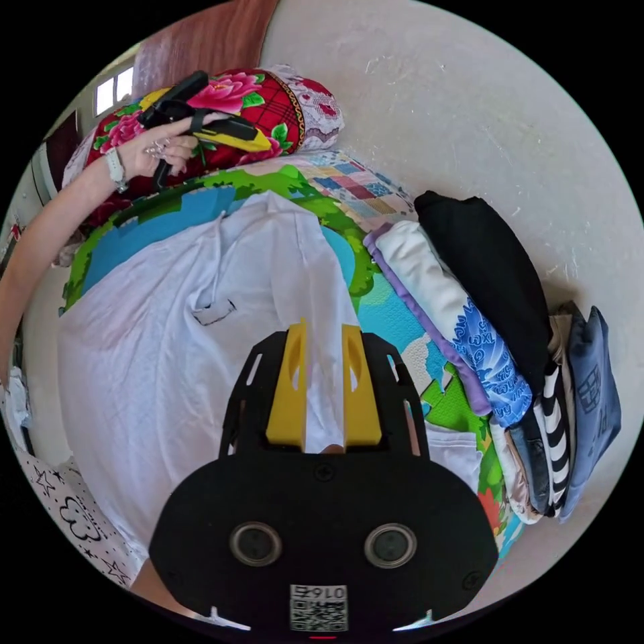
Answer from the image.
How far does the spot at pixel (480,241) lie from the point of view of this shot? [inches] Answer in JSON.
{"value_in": 8.1}
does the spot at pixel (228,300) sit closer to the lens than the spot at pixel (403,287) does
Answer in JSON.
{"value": true}
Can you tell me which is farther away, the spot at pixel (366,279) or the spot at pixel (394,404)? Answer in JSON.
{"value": "spot at pixel (366,279)"}
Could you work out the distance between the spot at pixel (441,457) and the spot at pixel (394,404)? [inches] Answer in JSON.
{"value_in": 9.9}
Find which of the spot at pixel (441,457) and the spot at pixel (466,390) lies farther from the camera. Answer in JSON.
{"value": "spot at pixel (466,390)"}
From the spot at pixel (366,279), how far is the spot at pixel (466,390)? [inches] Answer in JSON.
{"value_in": 9.9}
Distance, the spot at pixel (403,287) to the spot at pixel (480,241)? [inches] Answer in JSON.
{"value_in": 5.8}
